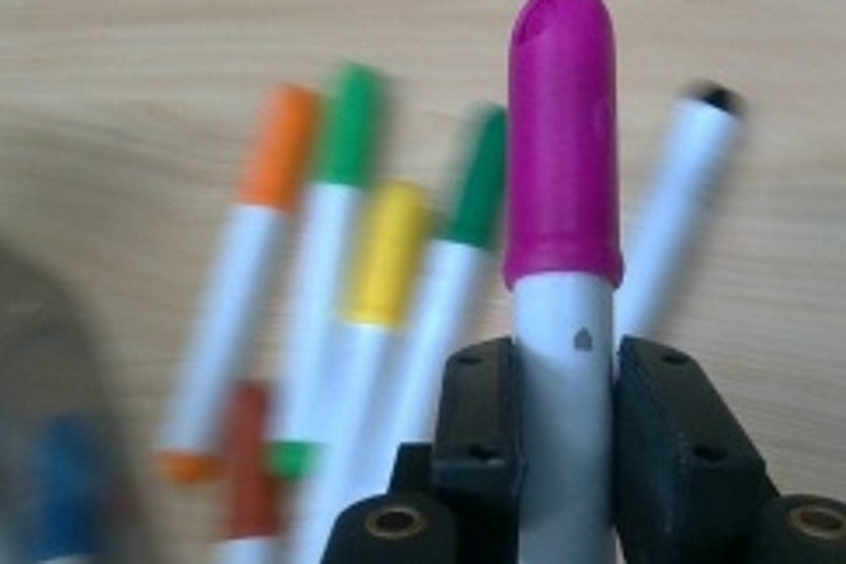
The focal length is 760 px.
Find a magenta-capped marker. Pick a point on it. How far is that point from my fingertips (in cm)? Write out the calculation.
Where the fingertips would meet: at (549, 416), depth ~ 11.2 cm
Magenta-capped marker: at (562, 217), depth ~ 10.3 cm
Ahead = object depth - fingertip depth = 10.3 - 11.2 = -0.9 cm
Right of the fingertips ~ 0.1 cm
Down from the fingertips ~ -2.8 cm
Straight-line distance = sqrt(ahead**2 + right**2 + down**2) = sqrt((-0.9)**2 + 0.1**2 + (-2.8)**2) = 2.9 cm
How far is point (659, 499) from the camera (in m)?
0.080
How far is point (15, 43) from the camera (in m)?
0.337
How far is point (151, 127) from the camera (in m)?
0.291
